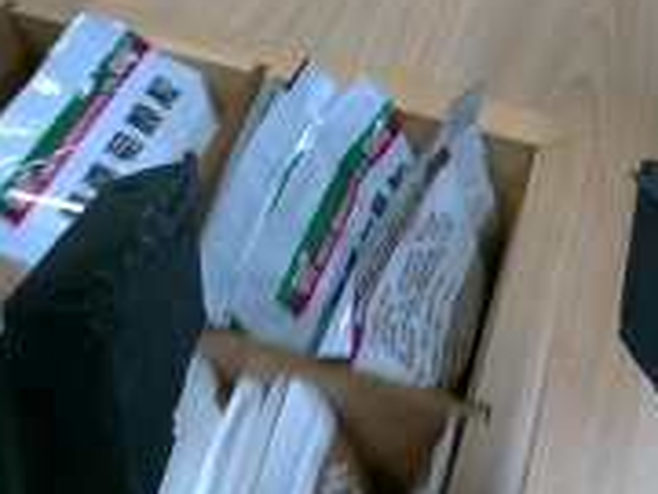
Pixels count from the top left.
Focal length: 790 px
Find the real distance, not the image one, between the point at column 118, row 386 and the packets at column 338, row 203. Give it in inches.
~3.8 in

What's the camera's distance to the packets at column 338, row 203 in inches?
~6.7 in

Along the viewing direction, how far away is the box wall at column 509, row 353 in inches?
~5.7 in

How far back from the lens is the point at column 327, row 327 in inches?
~6.2 in

